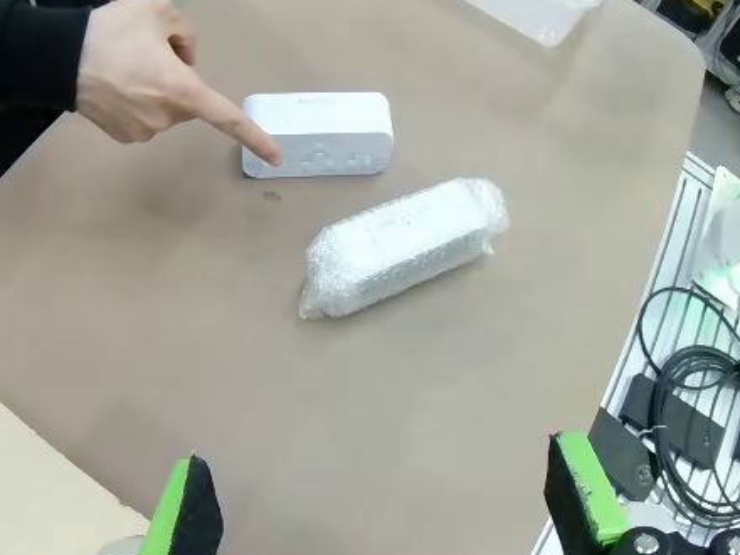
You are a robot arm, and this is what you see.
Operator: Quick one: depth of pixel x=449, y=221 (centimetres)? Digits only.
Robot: 48.2
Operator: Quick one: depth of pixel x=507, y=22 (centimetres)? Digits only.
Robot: 69.1
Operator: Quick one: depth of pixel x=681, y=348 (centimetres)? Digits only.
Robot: 72.2
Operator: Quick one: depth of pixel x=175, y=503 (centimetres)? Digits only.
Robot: 11.7
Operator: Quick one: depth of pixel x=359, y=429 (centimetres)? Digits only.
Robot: 48.2
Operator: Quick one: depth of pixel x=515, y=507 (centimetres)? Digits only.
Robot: 47.4
